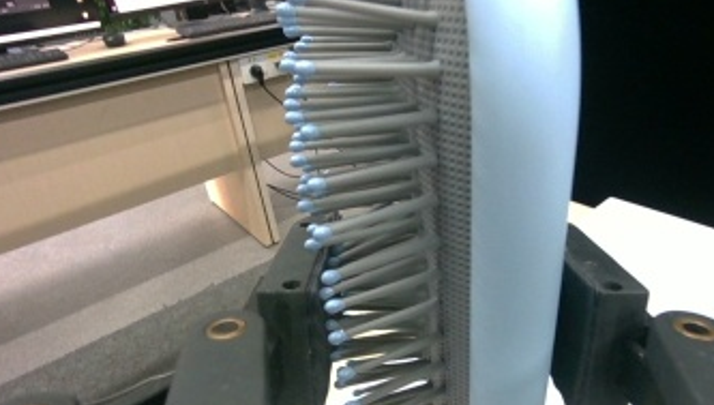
The direct distance between the hairbrush at (511, 206) and the spot at (239, 123) works out to 1542 millimeters.
From the look of it, the spot at (582, 294) is 75 millimeters from the camera.
The hairbrush at (511, 206) lies at roughly 63 millimeters from the camera.
Between the spot at (239, 123) and the spot at (286, 335), the greater distance from the camera belongs to the spot at (239, 123).
As the crow flies, the spot at (76, 20) to the spot at (601, 243) is 1657 millimeters.
The range from the camera to the spot at (76, 20) is 1509 millimeters.
The depth of the spot at (601, 243) is 426 millimeters.
From the lens, the spot at (61, 236) is about 2026 millimeters away.
